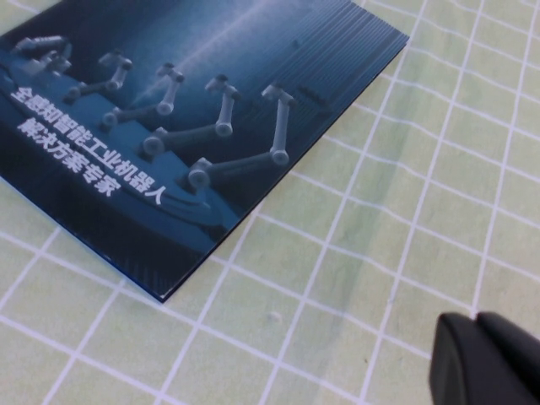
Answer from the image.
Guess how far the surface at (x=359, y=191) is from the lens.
13.3 in

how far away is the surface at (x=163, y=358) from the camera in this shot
10.4 in

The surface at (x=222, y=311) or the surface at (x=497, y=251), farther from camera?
the surface at (x=497, y=251)

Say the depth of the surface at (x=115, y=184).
12.0 in

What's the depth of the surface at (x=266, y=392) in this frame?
10.4 in

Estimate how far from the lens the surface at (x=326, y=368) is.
10.9 in

